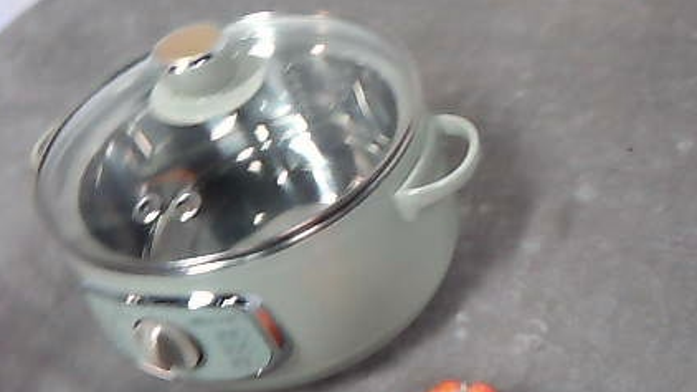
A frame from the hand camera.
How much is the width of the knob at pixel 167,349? 3.8 cm
